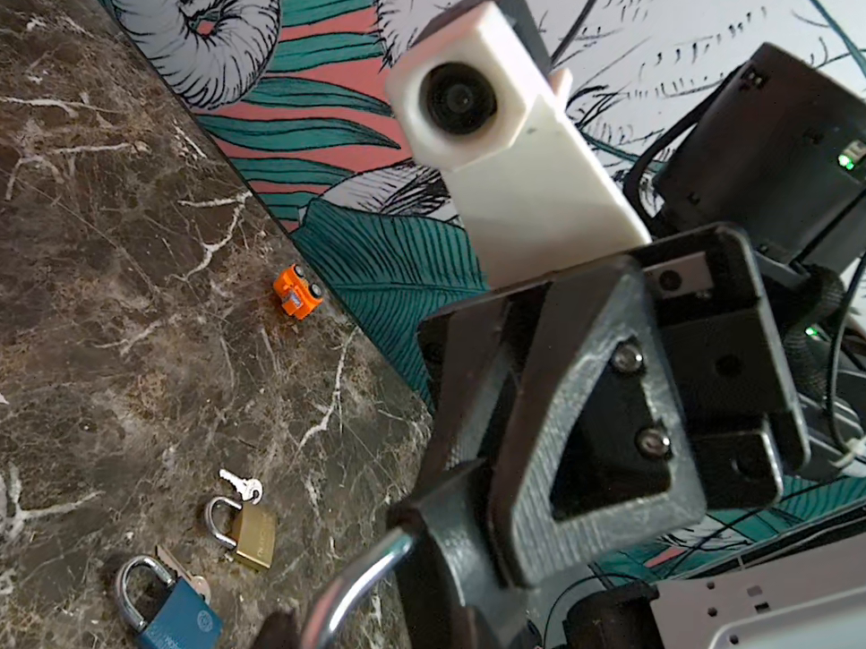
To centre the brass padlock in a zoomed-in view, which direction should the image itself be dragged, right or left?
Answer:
right
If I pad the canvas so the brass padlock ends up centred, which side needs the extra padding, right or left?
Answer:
left
